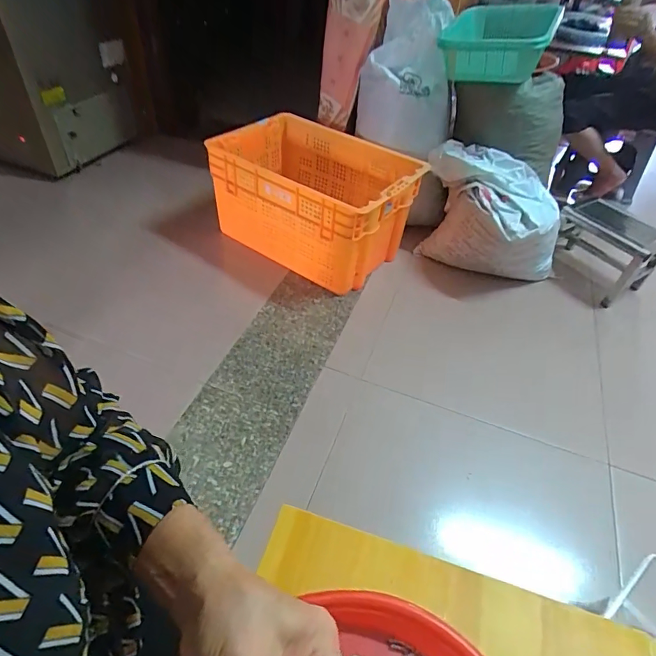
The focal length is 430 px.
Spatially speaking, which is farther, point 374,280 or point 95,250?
point 95,250

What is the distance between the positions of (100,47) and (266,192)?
117.4cm

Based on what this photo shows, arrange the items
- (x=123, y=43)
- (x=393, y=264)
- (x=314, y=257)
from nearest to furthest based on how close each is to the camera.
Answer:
(x=314, y=257)
(x=393, y=264)
(x=123, y=43)

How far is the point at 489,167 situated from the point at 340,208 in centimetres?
60.4

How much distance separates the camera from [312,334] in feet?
4.11

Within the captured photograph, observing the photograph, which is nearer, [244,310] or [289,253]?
[289,253]

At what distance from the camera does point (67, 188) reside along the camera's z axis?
5.914ft

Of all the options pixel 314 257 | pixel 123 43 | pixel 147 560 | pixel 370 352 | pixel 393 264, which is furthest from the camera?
pixel 123 43

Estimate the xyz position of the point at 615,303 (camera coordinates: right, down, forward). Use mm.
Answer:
(996, -84, 1507)

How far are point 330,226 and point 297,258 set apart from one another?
21.0 cm

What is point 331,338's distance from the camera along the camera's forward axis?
1249 mm

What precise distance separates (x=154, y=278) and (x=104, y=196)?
0.40 m

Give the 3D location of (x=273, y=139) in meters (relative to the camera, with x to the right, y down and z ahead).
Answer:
(-0.190, -0.662, 1.530)

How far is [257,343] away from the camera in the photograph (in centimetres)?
121.2

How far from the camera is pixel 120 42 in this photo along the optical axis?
6.986 feet

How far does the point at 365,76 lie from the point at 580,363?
1279 millimetres

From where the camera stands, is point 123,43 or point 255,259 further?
point 123,43

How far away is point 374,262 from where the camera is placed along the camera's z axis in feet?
4.65

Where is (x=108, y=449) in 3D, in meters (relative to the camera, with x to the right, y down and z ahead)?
(-0.163, 0.090, 0.323)

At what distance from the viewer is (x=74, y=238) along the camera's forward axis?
1.82 m

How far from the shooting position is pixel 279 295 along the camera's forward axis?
1.42 meters

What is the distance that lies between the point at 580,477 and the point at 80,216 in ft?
6.43

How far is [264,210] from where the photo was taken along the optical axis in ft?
4.44
